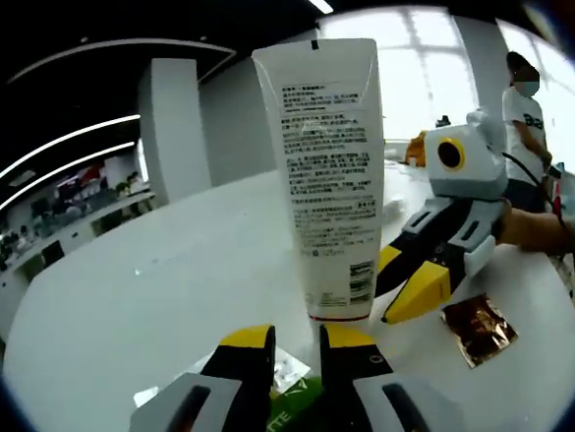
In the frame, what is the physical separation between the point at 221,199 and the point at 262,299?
579 mm

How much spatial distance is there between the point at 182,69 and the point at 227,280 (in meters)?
3.209

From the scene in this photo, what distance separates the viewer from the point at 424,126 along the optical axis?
173.4 cm

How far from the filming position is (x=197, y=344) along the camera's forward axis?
0.138 metres

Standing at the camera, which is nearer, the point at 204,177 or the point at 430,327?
the point at 430,327

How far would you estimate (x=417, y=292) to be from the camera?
0.101 meters

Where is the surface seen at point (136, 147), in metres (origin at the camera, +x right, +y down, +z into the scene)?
(-4.040, -1.917, 4.280)

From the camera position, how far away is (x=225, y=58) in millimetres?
2629

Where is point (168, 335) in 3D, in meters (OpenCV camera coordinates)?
(-0.113, 0.108, 0.148)

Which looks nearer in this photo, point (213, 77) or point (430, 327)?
point (430, 327)

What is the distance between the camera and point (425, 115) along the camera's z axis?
5.513 ft

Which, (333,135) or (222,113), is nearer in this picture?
(333,135)

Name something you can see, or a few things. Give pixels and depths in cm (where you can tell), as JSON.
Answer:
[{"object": "white table", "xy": [164, 296], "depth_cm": 20.7}, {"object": "green packet", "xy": [293, 403], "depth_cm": 8.5}, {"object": "white tube", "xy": [330, 167], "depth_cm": 8.0}, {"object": "person", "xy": [524, 119]}, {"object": "brown foil sachet", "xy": [479, 328]}]

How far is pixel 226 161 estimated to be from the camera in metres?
3.533

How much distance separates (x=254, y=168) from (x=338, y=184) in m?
3.261

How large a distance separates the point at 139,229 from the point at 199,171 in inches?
92.86

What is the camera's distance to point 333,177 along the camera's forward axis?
82 mm

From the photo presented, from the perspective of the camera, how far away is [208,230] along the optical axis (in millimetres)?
409
